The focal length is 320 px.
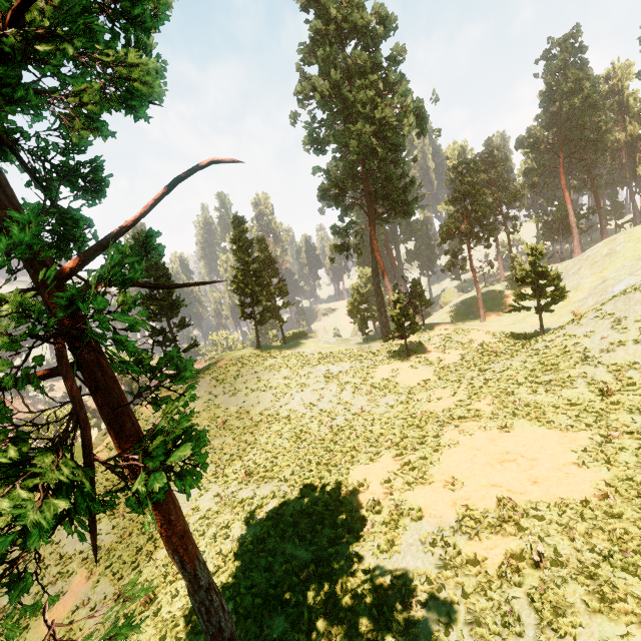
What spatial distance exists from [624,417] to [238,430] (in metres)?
25.0

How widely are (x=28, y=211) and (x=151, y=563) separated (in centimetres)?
1858

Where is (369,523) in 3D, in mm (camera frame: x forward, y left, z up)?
(12062, -1828, -7633)

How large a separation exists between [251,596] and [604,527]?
11.4 metres

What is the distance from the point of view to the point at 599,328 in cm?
1836

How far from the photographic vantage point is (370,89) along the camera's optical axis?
3173 cm

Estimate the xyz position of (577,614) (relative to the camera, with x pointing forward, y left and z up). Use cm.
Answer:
(698, -559, -640)

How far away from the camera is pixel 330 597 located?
1037cm

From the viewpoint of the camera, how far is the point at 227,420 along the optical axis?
29.4m

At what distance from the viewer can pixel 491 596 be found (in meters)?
8.15

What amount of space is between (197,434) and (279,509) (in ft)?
39.1

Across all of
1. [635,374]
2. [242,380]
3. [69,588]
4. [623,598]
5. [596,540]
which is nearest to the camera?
[623,598]

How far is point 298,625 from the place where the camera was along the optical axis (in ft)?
32.2

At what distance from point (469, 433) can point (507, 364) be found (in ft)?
26.9

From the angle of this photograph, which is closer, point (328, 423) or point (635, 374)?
point (635, 374)

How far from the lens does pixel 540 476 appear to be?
39.0 feet

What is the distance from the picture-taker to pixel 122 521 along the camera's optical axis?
19062 mm

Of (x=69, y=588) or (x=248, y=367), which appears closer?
(x=69, y=588)

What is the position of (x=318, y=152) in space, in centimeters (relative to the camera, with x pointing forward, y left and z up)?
(3488, 16, 1825)

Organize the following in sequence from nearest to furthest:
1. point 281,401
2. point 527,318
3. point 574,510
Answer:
1. point 574,510
2. point 281,401
3. point 527,318

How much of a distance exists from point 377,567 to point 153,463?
11.2 metres

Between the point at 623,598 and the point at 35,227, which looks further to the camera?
the point at 623,598

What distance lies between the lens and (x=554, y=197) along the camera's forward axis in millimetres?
69312
